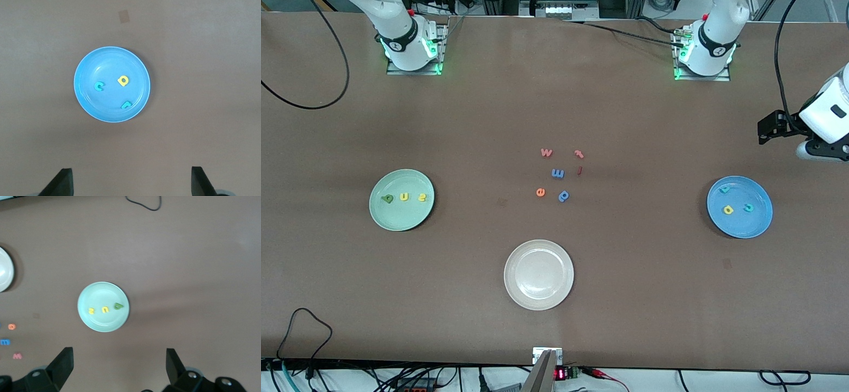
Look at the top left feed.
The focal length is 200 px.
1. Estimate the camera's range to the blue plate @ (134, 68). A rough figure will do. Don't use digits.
five hundred twenty-two millimetres
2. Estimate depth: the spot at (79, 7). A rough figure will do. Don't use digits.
five hundred ten millimetres
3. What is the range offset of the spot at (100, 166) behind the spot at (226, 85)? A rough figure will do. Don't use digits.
eighty-nine millimetres
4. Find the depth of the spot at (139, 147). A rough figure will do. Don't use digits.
five hundred seventy-seven millimetres
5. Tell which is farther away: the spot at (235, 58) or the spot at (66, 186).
the spot at (235, 58)
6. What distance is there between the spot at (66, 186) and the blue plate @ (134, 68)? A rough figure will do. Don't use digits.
four hundred eight millimetres
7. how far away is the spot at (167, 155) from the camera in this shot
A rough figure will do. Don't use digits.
five hundred seventy-four millimetres
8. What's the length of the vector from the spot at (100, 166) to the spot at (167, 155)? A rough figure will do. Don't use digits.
two hundred one millimetres
